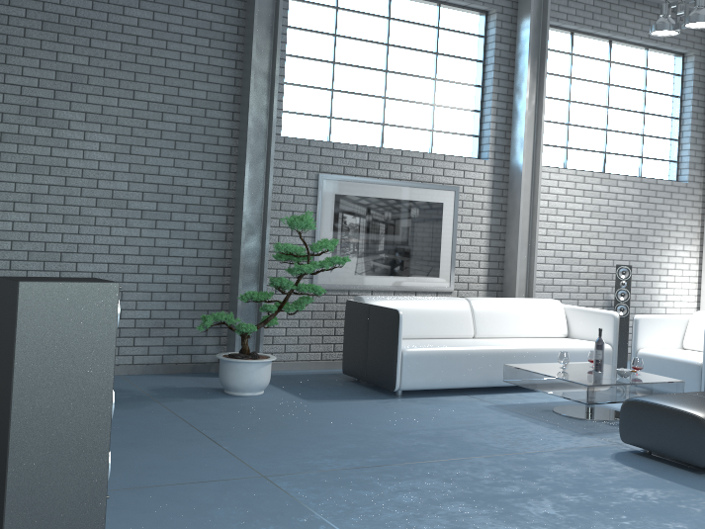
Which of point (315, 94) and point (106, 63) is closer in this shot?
point (106, 63)

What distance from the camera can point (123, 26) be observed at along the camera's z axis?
268 inches

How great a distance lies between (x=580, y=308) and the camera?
7919mm

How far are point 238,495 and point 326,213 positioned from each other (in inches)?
158

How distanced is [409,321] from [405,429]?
1.82m

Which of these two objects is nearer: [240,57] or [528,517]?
[528,517]

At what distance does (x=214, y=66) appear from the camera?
7.18 m

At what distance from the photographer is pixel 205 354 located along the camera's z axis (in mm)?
7286

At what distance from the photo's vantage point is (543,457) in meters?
4.98

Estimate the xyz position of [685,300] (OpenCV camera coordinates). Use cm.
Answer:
(378, 40, 990)

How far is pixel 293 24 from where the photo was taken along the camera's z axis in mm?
7690

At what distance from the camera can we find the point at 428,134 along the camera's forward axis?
8.41 m

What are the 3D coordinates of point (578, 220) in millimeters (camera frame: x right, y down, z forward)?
(2366, -454, 9092)

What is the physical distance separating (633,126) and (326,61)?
3834mm

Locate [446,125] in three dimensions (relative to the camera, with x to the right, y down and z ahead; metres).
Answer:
(0.92, -1.36, 8.50)

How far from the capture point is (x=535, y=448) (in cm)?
519

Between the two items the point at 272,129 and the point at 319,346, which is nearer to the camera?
the point at 272,129

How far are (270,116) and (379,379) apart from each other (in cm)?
231

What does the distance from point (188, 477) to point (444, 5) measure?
5677mm

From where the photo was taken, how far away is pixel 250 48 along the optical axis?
704 cm

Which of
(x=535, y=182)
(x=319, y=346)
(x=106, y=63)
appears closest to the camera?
(x=106, y=63)

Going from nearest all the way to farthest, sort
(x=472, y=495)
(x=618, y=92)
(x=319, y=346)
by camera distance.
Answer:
(x=472, y=495)
(x=319, y=346)
(x=618, y=92)

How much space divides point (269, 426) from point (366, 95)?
373 centimetres
